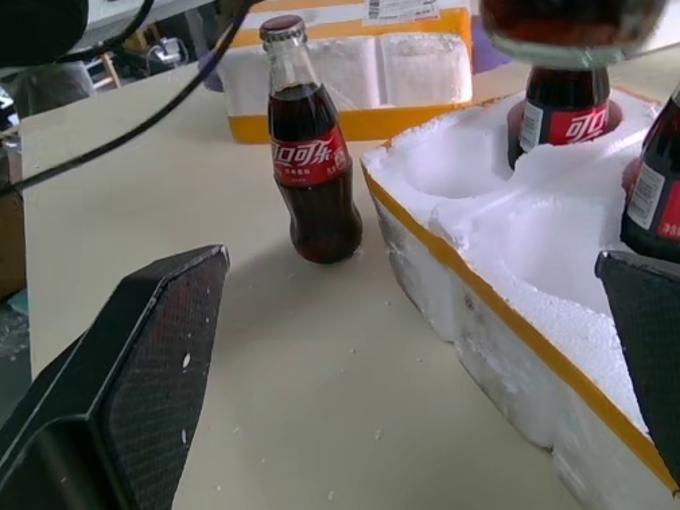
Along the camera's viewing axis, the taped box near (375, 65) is 0.473 metres out.
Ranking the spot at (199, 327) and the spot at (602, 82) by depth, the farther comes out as the spot at (602, 82).
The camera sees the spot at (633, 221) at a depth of 0.257 metres.
